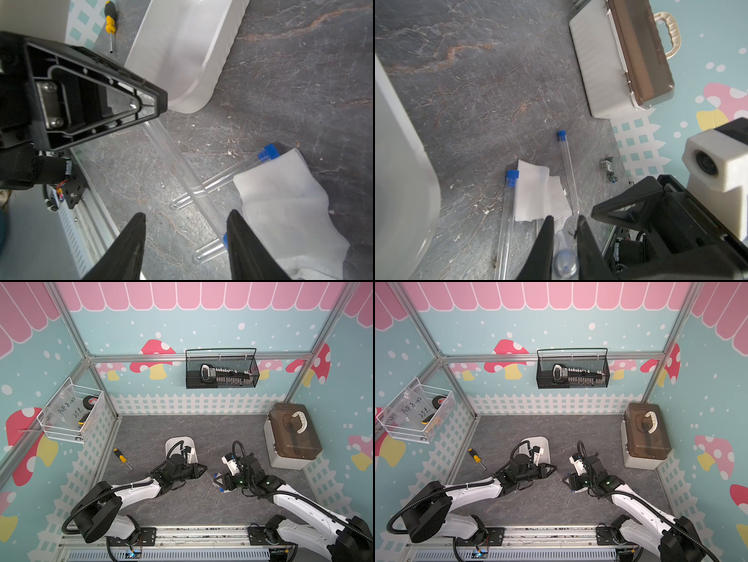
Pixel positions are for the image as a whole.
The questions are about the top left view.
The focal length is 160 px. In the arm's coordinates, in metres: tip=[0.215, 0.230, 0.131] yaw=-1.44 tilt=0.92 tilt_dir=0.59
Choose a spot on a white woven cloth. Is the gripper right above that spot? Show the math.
White woven cloth: pixel (283, 206)
Where the gripper would land: (234, 209)
Error right in the image ~ 0.053 m
Error up in the image ~ 0.005 m
Image right, in the arm's axes = (cos(yaw), sin(yaw)) = (cos(-1.44), sin(-1.44)) = (0.130, -0.991)
Image up, in the arm's axes = (-sin(yaw), cos(yaw)) = (0.991, 0.130)
Move = error right * image right + error up * image up = 0.053 * (0.130, -0.991) + 0.005 * (0.991, 0.130) = (0.012, -0.052) m
New position = tip + move = (0.215, 0.230) + (0.012, -0.052) = (0.227, 0.178) m
Distance to move = sqrt(0.012**2 + (-0.052)**2) = 0.053 m
Lined up (within 0.02 m)? 0.053 >= 0.02, so no
